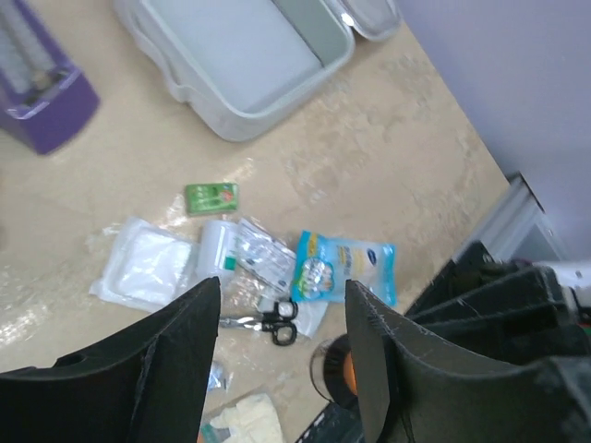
### Please report the distance between the lens and the blue packet located at (346, 268).
50.5 centimeters.

### Please report the distance between the lens and the green packet located at (211, 197).
44.3 centimeters.

### Please report the distance between the lens and the spot at (182, 337).
9.7 centimeters.

### Please report the distance between the lens and the spot at (86, 210).
39.9 centimeters.

### Please report the distance between the lens and the spot at (511, 292).
19.8 centimeters.

### Please report the distance between the lens and the spot at (504, 293).
20.0 centimeters.

